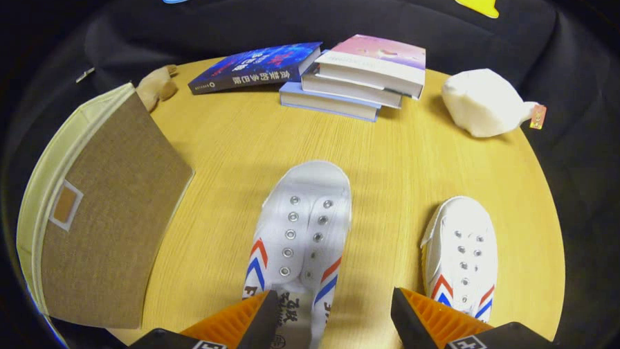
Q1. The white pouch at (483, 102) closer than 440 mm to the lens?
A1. yep

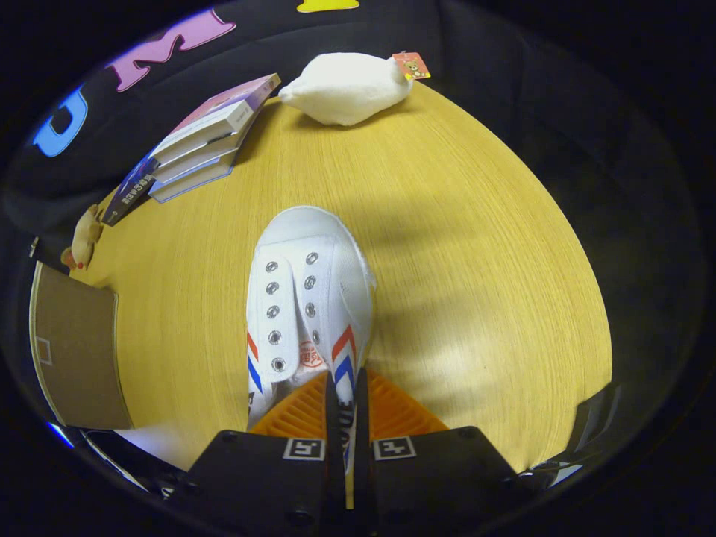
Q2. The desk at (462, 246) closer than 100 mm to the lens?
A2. nope

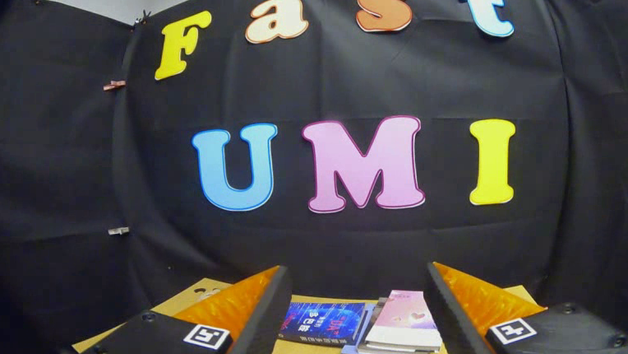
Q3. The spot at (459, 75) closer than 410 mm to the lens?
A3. nope

